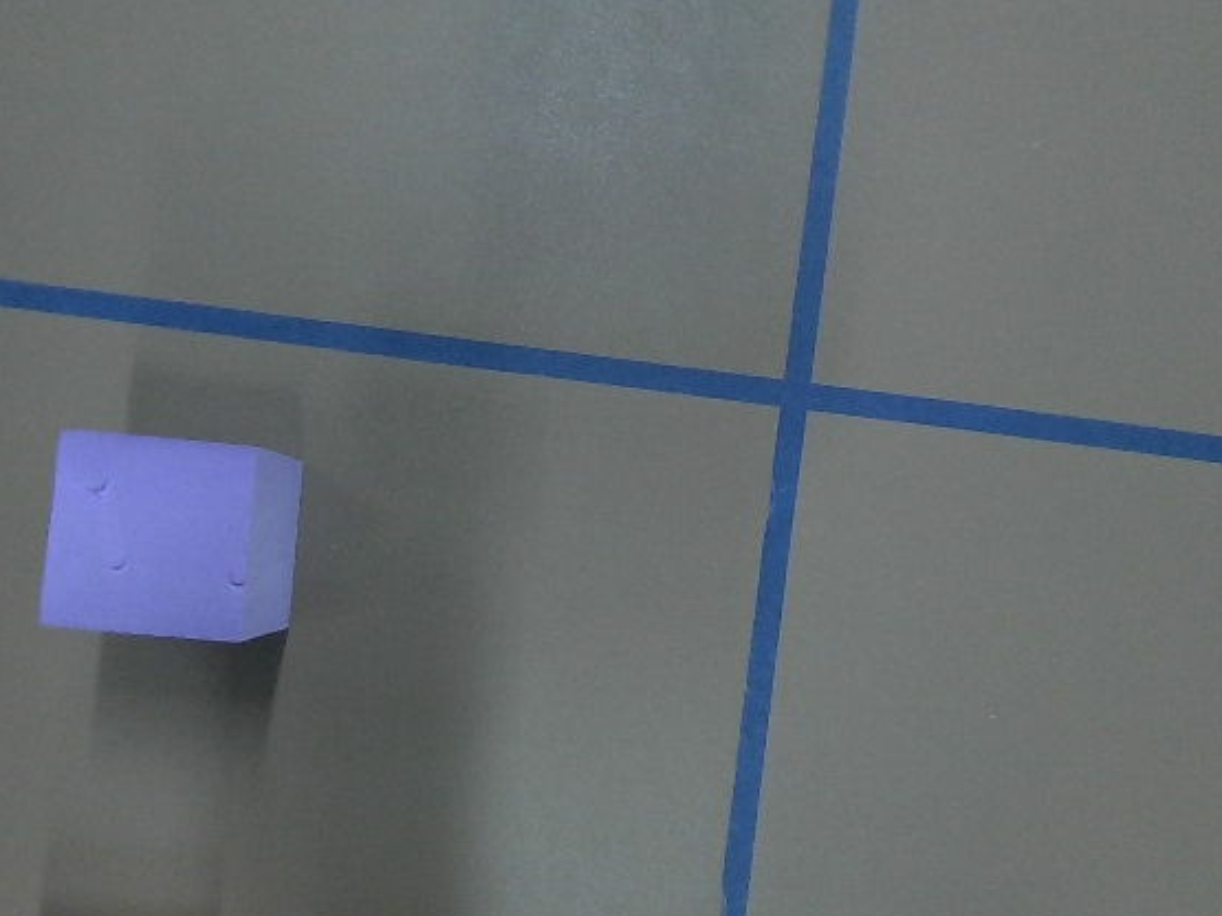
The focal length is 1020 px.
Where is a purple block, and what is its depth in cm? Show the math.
Position in the image: (170, 540)
Endpoints: (52, 527), (293, 549)
Apparent size = √((293 − 52)² + (549 − 527)²) = 242 px
Physical size ≈ 7.8 cm
Depth = focal length × physical size / apparent size = 1020 × 7.8 / 242 = 32.9 cm
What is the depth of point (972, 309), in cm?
37.9
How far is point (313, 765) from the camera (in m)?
0.368
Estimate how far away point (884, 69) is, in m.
0.381
